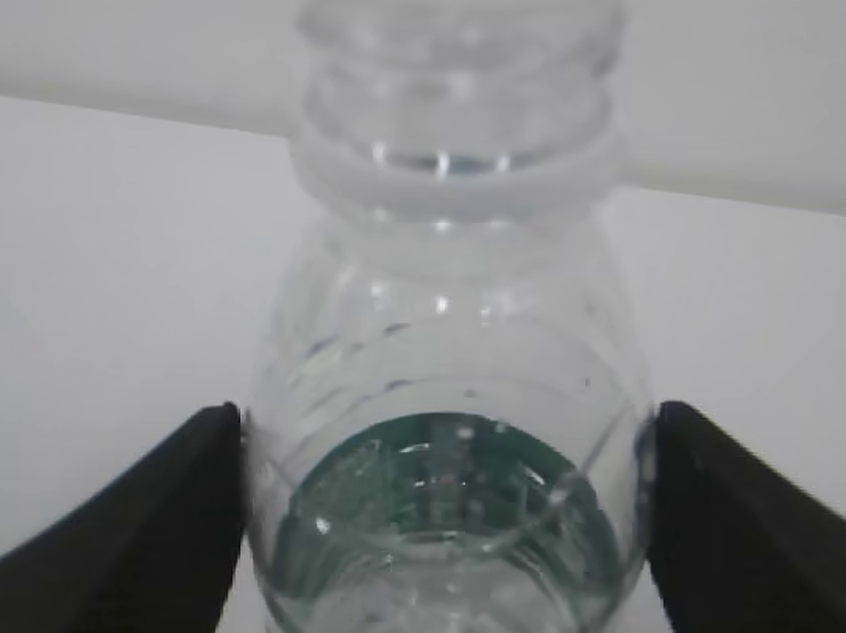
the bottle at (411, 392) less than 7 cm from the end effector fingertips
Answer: No
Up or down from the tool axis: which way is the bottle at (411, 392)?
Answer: Down
